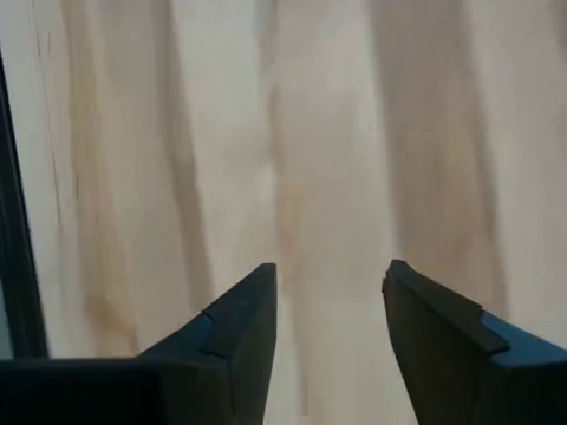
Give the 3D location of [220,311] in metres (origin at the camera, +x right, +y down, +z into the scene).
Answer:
(-0.012, 0.019, 0.073)

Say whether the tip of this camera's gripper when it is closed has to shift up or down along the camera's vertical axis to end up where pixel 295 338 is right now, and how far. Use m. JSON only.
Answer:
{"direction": "down", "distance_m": 0.041}

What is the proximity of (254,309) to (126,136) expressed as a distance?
148 millimetres

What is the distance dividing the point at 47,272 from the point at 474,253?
0.688 feet

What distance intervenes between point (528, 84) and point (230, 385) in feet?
0.555

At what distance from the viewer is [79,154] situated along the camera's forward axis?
0.196m

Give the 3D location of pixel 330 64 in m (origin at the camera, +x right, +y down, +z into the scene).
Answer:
(0.021, -0.066, 0.171)

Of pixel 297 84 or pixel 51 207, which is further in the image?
pixel 51 207

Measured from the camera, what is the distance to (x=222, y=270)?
7.31 inches

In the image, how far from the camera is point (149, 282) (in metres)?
0.193

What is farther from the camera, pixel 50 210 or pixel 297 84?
pixel 50 210

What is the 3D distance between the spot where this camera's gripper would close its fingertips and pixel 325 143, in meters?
0.082

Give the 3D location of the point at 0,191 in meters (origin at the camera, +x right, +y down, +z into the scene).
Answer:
(-0.147, -0.011, 0.205)

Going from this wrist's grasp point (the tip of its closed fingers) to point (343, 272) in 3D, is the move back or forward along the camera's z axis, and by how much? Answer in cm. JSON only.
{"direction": "forward", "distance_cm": 6.7}

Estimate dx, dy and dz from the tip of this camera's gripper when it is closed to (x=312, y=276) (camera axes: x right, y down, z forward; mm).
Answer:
(-1, 11, 69)

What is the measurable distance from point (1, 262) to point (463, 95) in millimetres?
243

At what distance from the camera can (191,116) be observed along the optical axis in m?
0.184

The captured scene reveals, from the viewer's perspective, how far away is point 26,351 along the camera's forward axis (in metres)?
0.207

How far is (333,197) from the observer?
6.86 inches

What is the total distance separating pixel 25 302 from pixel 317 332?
154mm

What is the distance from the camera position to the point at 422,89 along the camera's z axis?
165 millimetres

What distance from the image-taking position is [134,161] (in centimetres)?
19.1

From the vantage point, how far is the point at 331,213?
175mm

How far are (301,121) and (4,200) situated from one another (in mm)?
161

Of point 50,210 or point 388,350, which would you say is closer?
point 388,350
